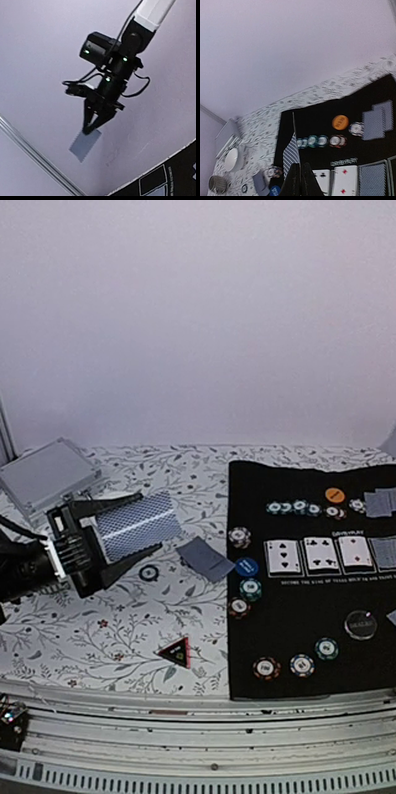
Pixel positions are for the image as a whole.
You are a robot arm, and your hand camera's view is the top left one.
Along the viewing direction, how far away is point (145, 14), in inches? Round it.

18 inches.

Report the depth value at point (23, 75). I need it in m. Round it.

0.86 meters.

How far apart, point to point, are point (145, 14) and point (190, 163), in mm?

402 millimeters.

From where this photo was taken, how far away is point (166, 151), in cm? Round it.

82 centimeters.

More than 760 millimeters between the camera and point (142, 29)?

Nope.

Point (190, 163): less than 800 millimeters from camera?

Yep.

